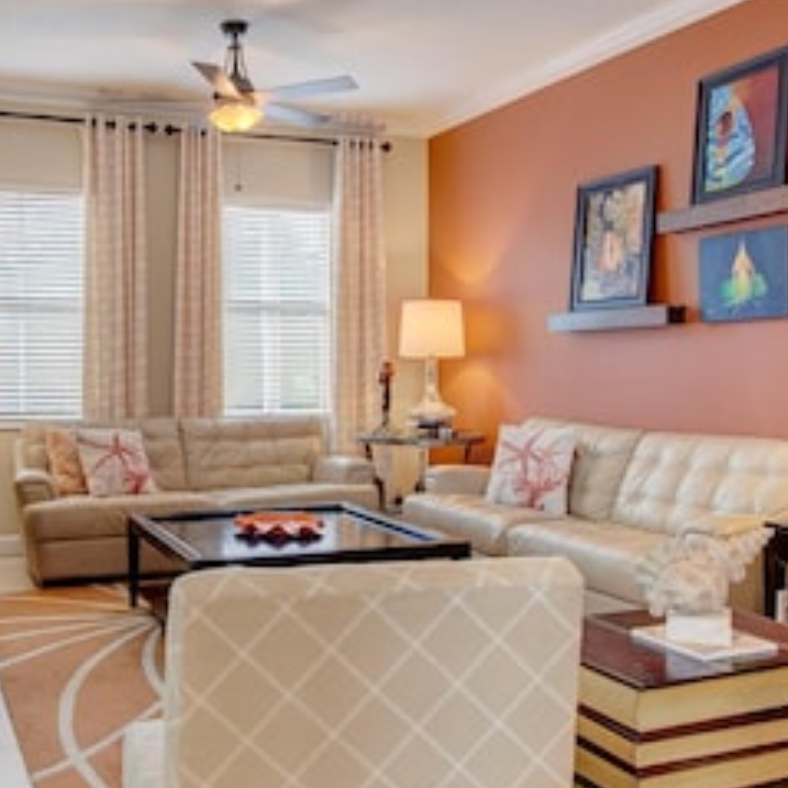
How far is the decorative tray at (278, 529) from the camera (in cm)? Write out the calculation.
Edges: (234, 527), (323, 527)
True size ≈ 38.4 cm
Apparent size = 323 − 234 = 89 px
Focal length ≈ 1030 px
Distance from the camera = focal length × true size ÷ apparent size = 1030 × 38.4 ÷ 89 = 444.4 cm
